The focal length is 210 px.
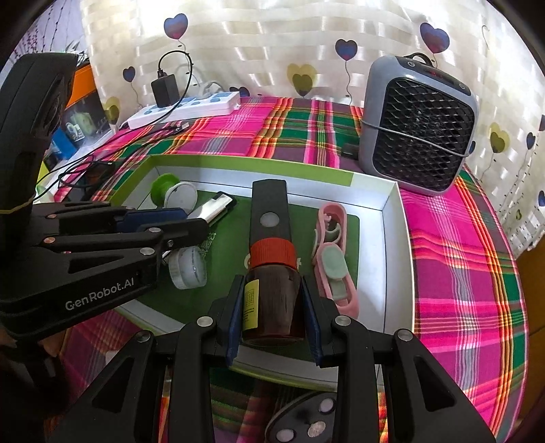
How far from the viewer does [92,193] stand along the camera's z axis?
21.6 cm

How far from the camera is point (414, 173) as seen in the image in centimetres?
16.4

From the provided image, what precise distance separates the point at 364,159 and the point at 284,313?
168mm

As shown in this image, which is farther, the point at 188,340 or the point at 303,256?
the point at 303,256

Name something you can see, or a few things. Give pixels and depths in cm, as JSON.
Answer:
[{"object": "long black bar", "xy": [269, 211], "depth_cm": 14.6}, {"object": "red cap", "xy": [273, 254], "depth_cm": 10.8}, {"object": "brown bottle", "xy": [273, 300], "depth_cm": 9.1}, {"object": "pink case", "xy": [336, 252], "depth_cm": 12.2}, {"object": "grey fan heater", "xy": [419, 126], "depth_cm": 13.1}]

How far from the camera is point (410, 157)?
15.3cm

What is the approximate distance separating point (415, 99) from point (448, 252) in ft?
0.447

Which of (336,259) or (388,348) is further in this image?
(336,259)

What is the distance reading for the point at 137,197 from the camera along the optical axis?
184 millimetres

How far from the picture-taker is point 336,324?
7.3 cm

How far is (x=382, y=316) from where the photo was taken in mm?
116

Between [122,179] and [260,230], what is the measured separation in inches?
8.60

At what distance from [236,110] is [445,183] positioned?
1.136 feet

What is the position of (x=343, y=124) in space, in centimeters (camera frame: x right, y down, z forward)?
(11.4, -16.4, 28.9)

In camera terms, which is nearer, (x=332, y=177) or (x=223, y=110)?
(x=332, y=177)

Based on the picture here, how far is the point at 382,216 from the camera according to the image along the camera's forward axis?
0.541 ft

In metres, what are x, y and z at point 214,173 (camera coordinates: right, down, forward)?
(-0.053, -0.052, 0.188)

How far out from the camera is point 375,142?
0.161 m
